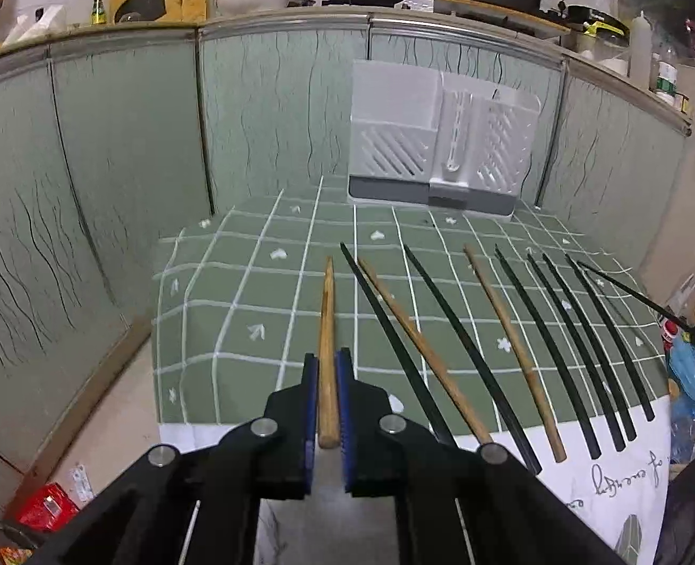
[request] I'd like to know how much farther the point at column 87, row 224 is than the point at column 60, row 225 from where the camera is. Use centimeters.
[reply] About 6.8 centimeters
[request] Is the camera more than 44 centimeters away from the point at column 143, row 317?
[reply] Yes
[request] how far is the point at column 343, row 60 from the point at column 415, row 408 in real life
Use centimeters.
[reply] About 71.7 centimeters
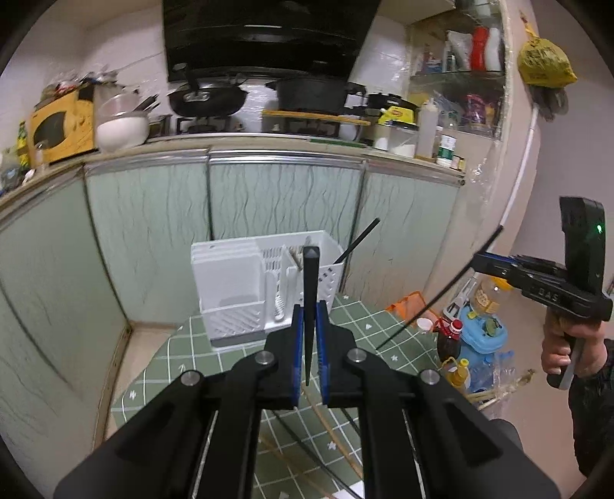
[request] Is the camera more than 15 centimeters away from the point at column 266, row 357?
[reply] No
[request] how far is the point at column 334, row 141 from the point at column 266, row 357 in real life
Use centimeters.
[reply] About 72.2 centimeters
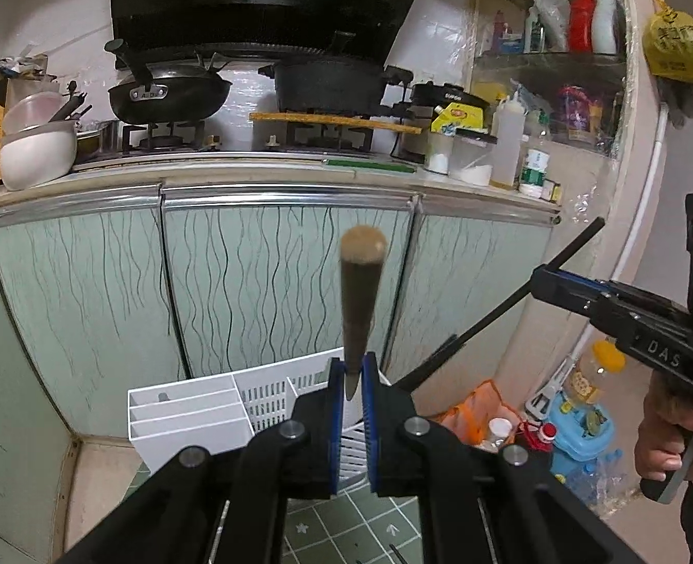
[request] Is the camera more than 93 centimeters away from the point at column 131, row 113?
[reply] No
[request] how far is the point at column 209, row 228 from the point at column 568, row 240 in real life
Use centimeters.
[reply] About 81.7 centimeters
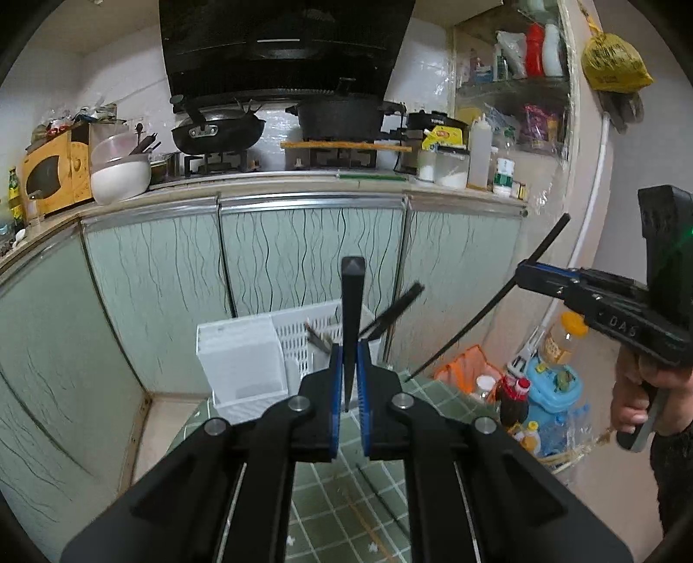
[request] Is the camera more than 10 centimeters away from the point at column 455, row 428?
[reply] No
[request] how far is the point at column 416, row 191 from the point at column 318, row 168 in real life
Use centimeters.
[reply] About 29.5 centimeters
